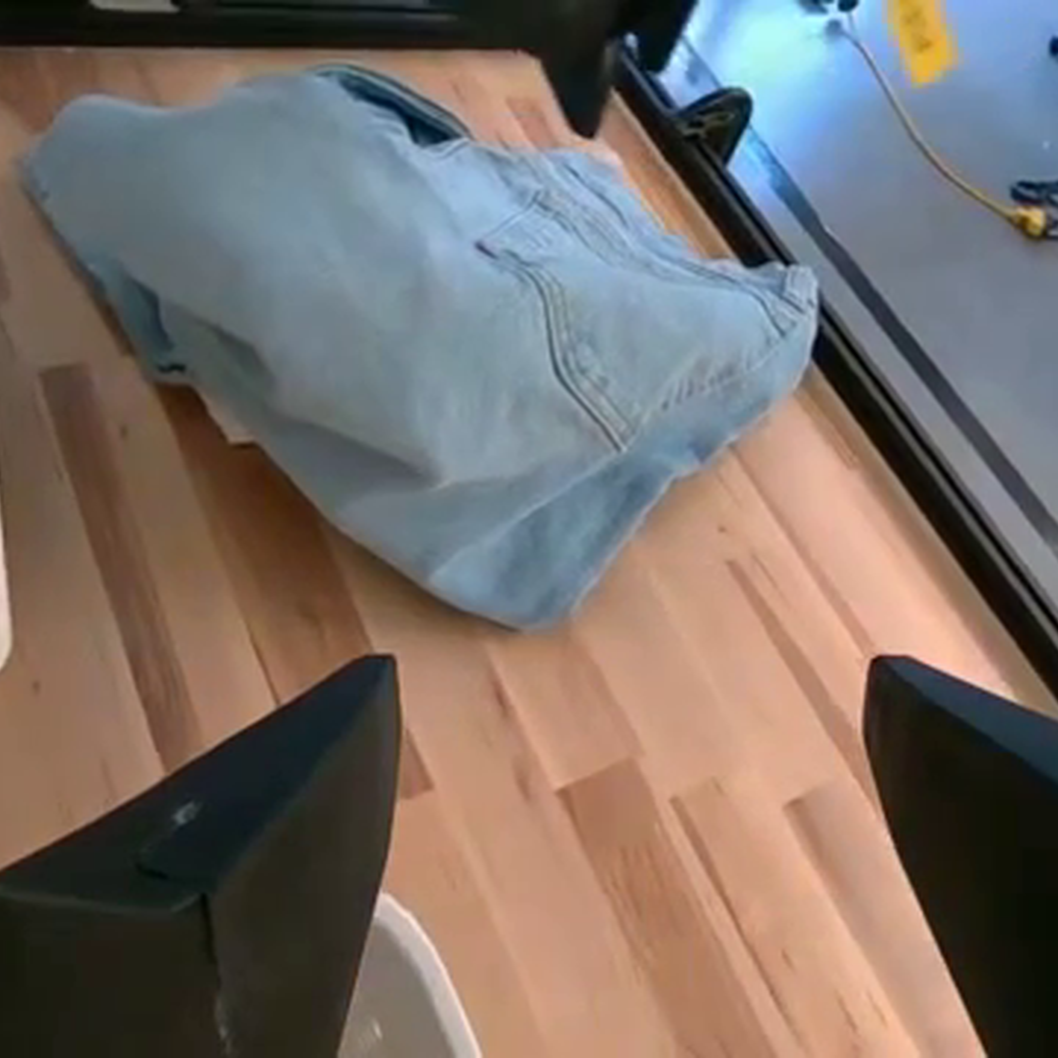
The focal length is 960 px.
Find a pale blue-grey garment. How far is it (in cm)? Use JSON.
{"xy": [418, 292], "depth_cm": 32.5}
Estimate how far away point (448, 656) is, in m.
0.40
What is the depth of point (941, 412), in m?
2.05
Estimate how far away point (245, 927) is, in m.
0.07
